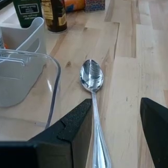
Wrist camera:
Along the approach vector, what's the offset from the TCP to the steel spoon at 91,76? 16 cm
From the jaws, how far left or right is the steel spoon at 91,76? left by 3 cm
